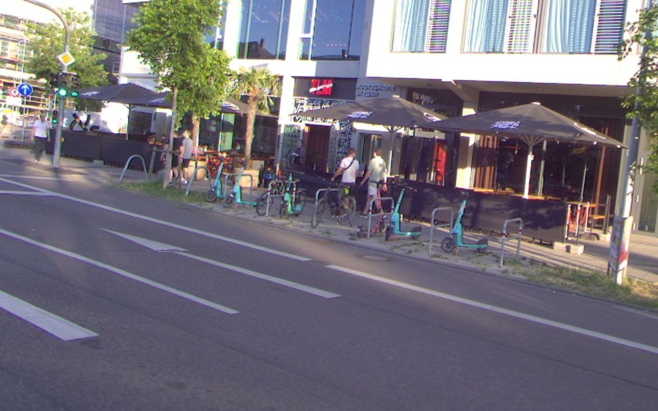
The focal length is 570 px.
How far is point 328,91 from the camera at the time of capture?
24.7 metres

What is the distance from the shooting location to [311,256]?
963 centimetres

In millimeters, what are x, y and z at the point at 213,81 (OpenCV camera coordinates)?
(-3489, -3702, 18215)

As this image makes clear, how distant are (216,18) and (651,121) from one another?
12.5 meters

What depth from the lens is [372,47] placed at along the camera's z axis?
67.6 feet

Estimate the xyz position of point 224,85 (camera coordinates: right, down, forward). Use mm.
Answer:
(-3134, -3581, 18151)

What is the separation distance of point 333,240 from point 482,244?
3113 millimetres

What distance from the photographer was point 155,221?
38.9 ft

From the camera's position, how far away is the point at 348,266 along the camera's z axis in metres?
9.16

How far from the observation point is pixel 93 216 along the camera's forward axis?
11522mm

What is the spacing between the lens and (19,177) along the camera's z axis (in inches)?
692

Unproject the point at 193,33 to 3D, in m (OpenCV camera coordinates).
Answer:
(-3.59, -4.52, 16.09)

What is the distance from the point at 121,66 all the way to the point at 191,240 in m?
51.9

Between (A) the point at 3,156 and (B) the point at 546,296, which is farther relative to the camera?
(A) the point at 3,156

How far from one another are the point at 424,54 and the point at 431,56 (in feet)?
1.94

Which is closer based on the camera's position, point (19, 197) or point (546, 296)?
point (546, 296)

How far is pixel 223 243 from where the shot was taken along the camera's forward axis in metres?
10.1

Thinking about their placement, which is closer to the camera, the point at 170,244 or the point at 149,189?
the point at 170,244

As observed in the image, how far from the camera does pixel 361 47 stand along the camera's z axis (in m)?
23.3

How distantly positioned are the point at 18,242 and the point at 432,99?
53.2ft

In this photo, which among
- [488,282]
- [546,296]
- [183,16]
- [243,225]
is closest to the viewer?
[546,296]

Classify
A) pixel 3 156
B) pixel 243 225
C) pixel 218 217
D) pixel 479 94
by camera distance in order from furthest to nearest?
pixel 3 156 > pixel 479 94 > pixel 218 217 > pixel 243 225

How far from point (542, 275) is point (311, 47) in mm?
18047
